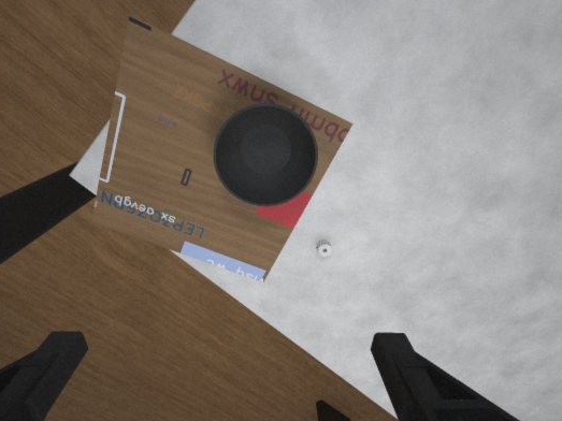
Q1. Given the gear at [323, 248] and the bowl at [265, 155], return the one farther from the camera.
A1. the gear

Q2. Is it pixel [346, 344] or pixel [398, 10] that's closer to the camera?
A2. pixel [398, 10]

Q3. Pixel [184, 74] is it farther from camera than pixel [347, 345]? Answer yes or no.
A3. no

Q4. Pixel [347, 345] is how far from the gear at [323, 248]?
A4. 23 cm

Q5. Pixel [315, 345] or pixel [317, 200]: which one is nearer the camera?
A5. pixel [317, 200]

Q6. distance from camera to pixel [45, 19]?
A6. 103 cm

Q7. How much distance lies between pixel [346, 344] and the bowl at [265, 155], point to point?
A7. 39 cm

